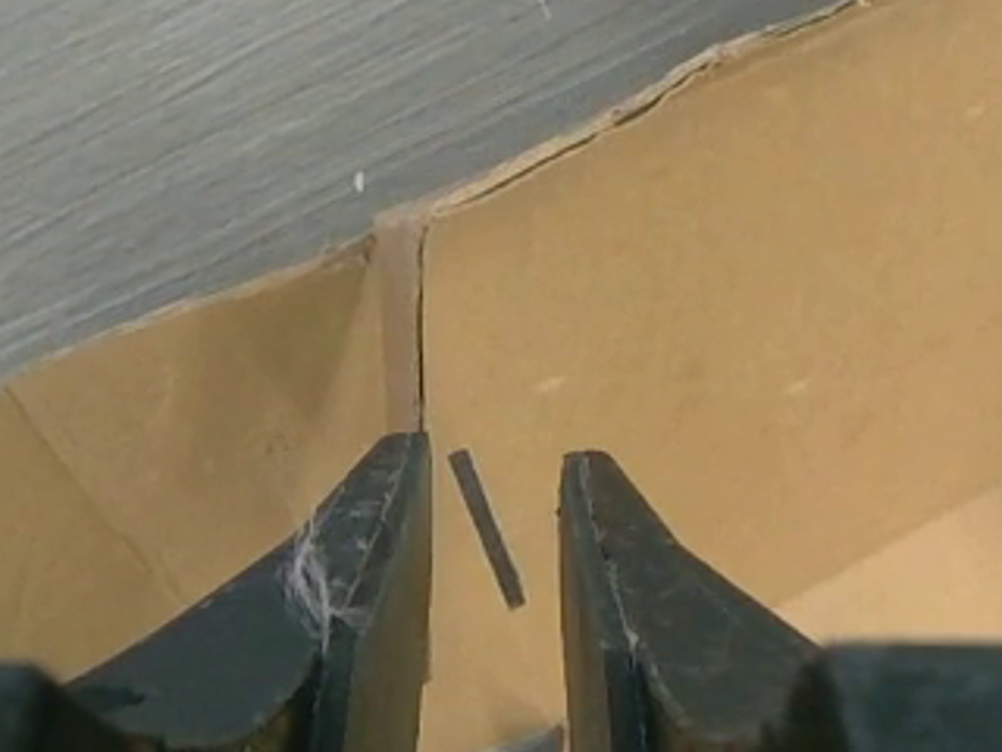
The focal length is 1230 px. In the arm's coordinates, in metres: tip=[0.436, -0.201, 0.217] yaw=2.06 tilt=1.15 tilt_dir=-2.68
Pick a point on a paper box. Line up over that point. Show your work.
Paper box: at (925, 292)
Where the gripper would land: (443, 561)
Offset right in the picture ≈ 0.105 m
Offset up in the picture ≈ 0.054 m
Picture right, in the arm's axes = (cos(yaw), sin(yaw)) = (cos(2.06), sin(2.06)) = (-0.470, 0.883)
Picture up, in the arm's axes = (-sin(yaw), cos(yaw)) = (-0.883, -0.470)
Move = offset right × picture right + offset up × picture up = 0.105 × (-0.470, 0.883) + 0.054 × (-0.883, -0.470) = (-0.097, 0.067) m
Goal = tip + move = (0.436, -0.201) + (-0.097, 0.067) = (0.339, -0.134) m
Distance to move = √((-0.097)² + 0.067²) = 0.118 m
Lined up already (within 0.02 m)? 0.118 ≥ 0.02, so no
